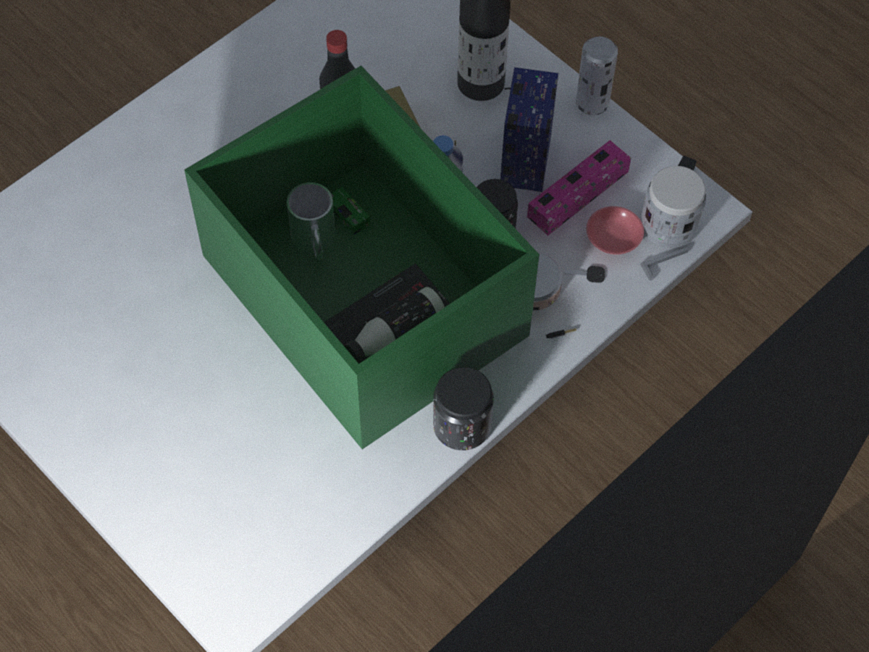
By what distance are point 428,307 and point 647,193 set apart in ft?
1.243

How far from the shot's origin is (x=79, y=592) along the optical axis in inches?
118.99

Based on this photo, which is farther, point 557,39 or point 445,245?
point 557,39

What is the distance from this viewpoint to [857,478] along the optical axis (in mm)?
3153

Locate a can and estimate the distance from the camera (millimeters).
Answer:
(596, 75), 2425 millimeters

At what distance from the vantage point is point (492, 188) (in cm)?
231.5

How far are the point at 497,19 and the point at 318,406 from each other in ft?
2.073

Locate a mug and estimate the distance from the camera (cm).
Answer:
(311, 218), 240.5 cm

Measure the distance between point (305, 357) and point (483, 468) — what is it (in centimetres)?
102.3

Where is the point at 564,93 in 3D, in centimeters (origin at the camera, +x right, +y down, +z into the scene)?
(20.6, -36.9, 253.6)

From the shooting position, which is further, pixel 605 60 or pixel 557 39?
pixel 557 39

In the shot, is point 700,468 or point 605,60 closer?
point 700,468

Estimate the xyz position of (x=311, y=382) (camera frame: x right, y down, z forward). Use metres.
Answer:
(-0.173, 0.080, 2.252)

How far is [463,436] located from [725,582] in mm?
597

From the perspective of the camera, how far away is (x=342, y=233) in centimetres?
239.7

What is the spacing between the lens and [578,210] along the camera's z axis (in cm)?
242.0

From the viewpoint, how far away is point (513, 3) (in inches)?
147.69

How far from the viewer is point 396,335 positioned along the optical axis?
7.249ft

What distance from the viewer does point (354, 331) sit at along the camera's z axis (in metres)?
2.265
